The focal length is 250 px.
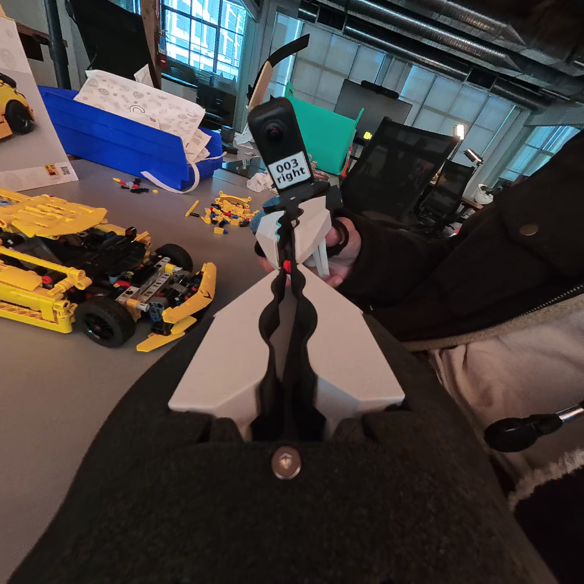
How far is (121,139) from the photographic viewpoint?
46.9 centimetres

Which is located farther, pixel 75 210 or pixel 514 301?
pixel 514 301

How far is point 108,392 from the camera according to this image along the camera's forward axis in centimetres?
17.6

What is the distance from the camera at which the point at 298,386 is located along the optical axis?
206 mm

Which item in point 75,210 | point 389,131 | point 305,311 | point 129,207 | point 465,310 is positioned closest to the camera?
point 305,311

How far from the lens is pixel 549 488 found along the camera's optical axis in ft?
0.574

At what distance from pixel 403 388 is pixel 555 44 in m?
6.317

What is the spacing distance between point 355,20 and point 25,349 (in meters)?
7.380

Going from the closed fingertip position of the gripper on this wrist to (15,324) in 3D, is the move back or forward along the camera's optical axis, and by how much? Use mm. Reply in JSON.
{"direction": "forward", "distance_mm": 43}

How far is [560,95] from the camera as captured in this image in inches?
170.21

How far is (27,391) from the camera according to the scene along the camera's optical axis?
0.535 feet

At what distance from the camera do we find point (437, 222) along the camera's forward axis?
3281 mm

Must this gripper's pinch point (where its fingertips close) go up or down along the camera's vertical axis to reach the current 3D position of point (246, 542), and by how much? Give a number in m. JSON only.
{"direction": "down", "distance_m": 0.055}

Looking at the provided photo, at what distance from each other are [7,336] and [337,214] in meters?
0.327

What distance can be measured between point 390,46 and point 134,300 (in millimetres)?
7219

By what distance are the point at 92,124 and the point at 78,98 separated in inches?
3.93

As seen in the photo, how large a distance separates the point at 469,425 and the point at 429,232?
4013mm

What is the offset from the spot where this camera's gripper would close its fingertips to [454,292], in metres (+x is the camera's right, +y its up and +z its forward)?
(0.206, -0.015, 0.157)

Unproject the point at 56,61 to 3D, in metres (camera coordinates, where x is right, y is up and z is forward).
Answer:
(-0.537, 0.527, 0.559)

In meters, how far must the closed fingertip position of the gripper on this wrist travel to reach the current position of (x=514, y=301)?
0.267

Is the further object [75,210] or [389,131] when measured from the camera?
[389,131]

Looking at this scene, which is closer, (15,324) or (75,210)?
(15,324)

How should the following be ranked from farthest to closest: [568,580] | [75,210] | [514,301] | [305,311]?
[514,301], [75,210], [568,580], [305,311]

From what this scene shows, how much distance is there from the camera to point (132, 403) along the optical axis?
6.5 centimetres

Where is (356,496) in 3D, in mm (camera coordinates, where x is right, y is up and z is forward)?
(12, -38, 45)

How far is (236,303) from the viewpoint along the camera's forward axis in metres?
0.102

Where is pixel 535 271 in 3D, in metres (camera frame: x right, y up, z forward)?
(0.249, 0.021, 0.251)
